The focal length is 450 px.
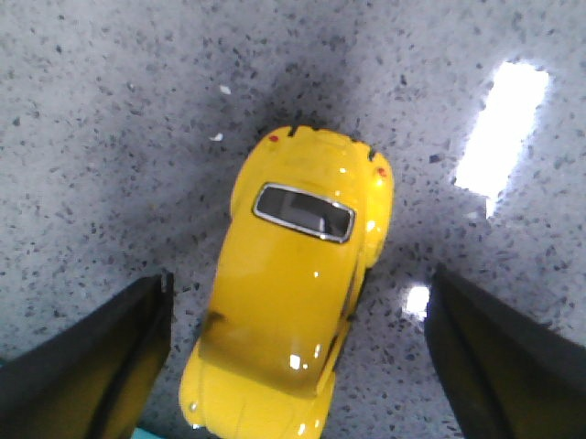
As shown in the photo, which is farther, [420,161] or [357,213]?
[420,161]

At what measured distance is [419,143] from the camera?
139mm

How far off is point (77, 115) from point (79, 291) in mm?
66

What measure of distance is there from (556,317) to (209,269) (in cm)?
11.3

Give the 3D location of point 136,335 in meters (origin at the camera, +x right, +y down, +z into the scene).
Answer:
(-0.032, 0.027, 0.091)

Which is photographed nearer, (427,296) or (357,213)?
(357,213)

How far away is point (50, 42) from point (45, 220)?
0.211 ft

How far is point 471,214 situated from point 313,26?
2.98 inches

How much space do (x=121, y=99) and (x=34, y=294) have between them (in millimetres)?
85

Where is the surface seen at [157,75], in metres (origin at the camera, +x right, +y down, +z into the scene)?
(-0.046, -0.042, 0.152)

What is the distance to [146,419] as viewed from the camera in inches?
6.86

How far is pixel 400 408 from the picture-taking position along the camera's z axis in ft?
0.504

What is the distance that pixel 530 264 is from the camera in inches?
5.43

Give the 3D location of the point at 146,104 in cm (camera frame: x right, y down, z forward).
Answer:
(-5.0, -3.2, 15.4)

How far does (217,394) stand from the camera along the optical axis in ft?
0.440

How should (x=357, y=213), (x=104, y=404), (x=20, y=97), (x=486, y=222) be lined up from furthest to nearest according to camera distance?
(x=20, y=97), (x=486, y=222), (x=357, y=213), (x=104, y=404)

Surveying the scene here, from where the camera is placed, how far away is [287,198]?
0.383 ft

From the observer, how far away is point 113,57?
0.154 m

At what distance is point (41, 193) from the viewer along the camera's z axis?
0.168 metres

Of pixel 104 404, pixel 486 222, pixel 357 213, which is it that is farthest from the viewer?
pixel 486 222

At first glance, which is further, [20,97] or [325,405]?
[20,97]

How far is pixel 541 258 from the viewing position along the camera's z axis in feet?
0.449

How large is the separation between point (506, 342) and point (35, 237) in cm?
16.4
